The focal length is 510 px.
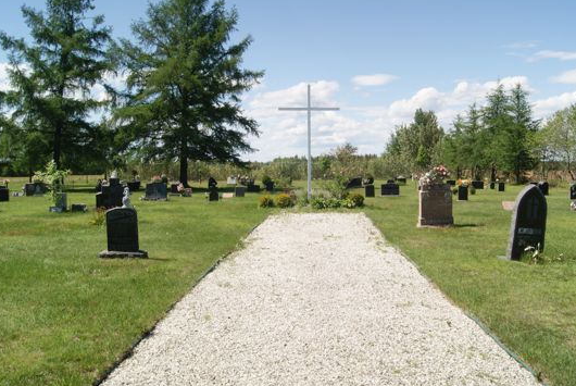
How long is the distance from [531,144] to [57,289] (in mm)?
46283

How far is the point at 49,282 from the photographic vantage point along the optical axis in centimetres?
877

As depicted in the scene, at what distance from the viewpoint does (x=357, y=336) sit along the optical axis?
592cm

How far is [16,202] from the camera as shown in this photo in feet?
88.1

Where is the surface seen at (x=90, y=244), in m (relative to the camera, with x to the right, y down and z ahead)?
(-4.94, 1.28, 12.88)

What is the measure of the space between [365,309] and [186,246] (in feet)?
22.0

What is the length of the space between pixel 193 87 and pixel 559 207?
27590 mm

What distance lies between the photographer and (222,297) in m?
7.79

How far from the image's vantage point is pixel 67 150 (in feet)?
139

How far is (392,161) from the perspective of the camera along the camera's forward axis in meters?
62.5

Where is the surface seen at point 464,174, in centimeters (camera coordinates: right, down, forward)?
(2203, -230, 6281)

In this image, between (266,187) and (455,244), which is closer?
(455,244)

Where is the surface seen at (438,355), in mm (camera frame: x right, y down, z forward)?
(1594, 1714, 5353)

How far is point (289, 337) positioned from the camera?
232 inches

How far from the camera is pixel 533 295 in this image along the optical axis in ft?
25.2

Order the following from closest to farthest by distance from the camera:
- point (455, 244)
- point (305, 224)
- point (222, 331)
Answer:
point (222, 331) → point (455, 244) → point (305, 224)

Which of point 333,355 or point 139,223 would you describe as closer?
point 333,355

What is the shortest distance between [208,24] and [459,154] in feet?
96.5

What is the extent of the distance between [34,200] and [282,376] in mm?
27370

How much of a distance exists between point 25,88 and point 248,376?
135ft

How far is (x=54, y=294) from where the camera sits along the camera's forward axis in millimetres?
7931

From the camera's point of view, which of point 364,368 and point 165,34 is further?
point 165,34

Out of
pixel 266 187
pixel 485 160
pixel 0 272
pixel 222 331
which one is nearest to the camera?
pixel 222 331
